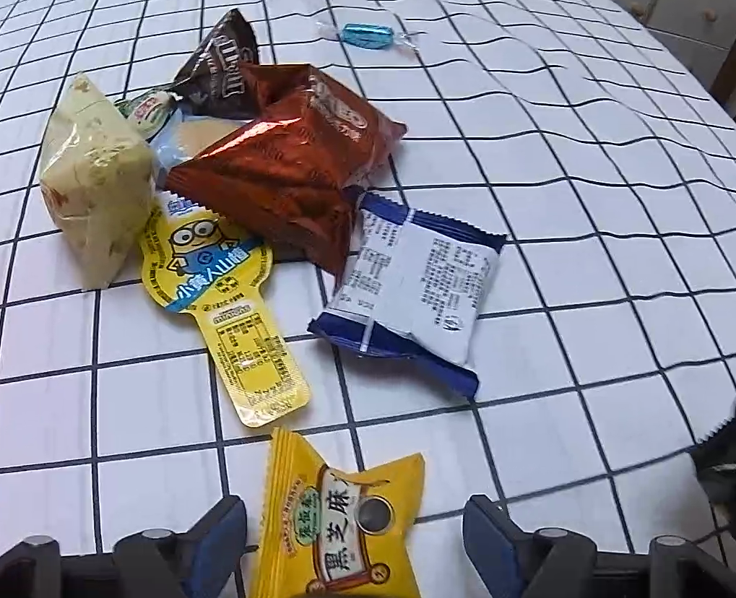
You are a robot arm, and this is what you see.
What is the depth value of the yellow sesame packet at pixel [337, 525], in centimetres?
It's roughly 15.5 cm from the lens.

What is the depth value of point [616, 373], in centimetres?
It's roughly 21.5 cm from the lens.

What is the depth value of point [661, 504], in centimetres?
It's roughly 18.2 cm from the lens.

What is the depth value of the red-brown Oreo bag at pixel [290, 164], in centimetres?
It's roughly 19.9 cm from the lens.

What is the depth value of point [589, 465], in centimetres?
It's roughly 18.9 cm from the lens.

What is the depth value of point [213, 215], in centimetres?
It's roughly 22.6 cm from the lens.

